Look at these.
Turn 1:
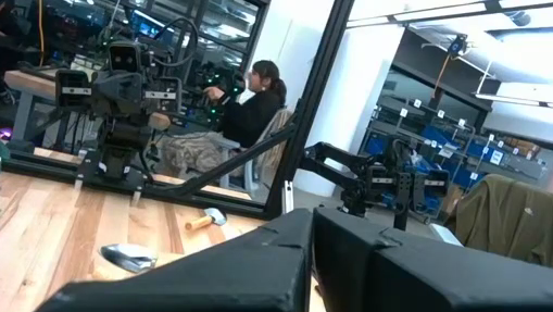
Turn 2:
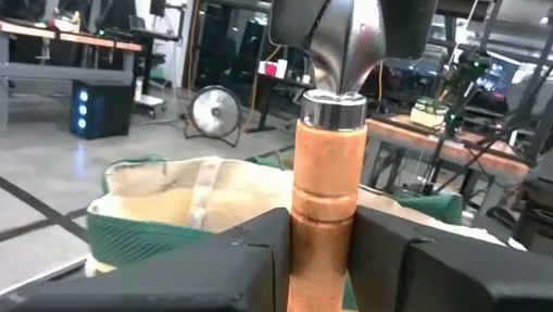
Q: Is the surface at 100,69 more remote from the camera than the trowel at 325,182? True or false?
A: True.
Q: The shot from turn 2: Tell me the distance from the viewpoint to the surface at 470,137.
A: About 178 cm.
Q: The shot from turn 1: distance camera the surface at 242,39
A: About 439 cm.
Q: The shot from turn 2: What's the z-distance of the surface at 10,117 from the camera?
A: About 308 cm.
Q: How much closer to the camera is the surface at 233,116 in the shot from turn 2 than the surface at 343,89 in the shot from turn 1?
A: 82 cm.
